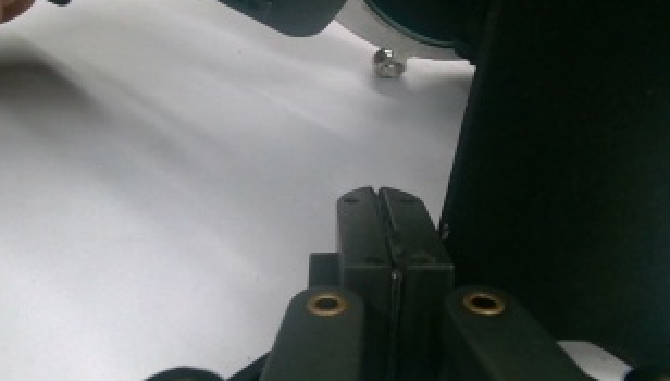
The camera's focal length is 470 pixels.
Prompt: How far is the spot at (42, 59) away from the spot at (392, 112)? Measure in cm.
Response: Roughly 14.3cm

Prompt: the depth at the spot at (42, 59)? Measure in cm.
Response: Roughly 19.1cm

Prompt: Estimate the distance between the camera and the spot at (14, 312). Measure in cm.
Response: Roughly 12.7cm

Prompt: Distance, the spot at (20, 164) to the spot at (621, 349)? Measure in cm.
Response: Roughly 18.0cm

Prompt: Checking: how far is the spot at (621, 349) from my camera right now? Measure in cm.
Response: Roughly 9.4cm

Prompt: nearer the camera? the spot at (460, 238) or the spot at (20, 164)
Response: The spot at (460, 238)

